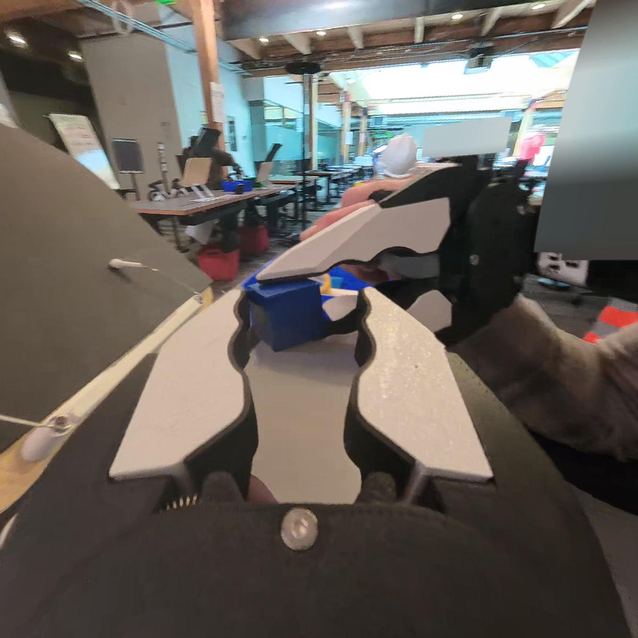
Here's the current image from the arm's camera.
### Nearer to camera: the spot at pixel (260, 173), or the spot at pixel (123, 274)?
the spot at pixel (123, 274)

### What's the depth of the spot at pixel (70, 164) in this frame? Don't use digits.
three hundred fifty-two millimetres

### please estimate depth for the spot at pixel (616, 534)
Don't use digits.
three hundred thirteen millimetres

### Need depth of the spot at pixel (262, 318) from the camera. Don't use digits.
one hundred thirty millimetres

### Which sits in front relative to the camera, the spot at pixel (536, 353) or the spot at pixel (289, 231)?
the spot at pixel (536, 353)

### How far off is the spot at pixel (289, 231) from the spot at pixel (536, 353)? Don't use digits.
four thousand three hundred fifty-three millimetres

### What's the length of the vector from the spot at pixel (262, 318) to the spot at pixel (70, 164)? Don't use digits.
four hundred three millimetres

